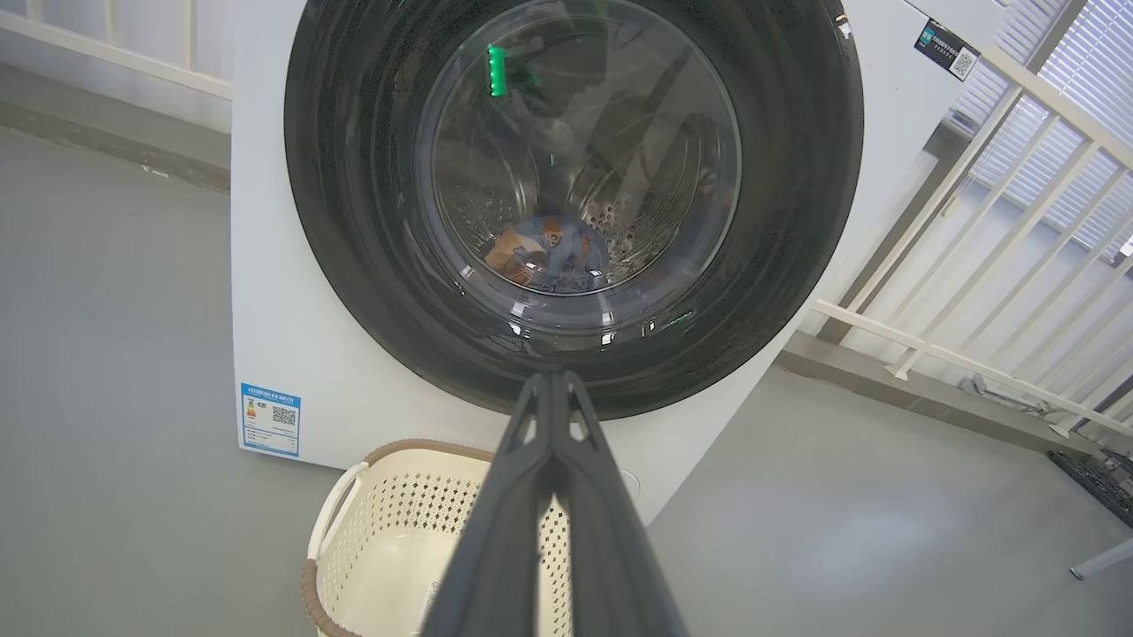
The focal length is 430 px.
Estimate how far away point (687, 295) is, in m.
0.424
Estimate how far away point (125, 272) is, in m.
0.712
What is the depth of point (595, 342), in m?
0.445
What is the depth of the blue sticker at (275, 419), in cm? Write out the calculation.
Physical size ≈ 6.9 cm
Endpoints: (242, 418), (298, 421)
Apparent size = √((298 − 242)² + (421 − 418)²) = 56 px
Distance from the camera = focal length × physical size ÷ apparent size = 430 × 6.9 ÷ 56 = 53.0 cm
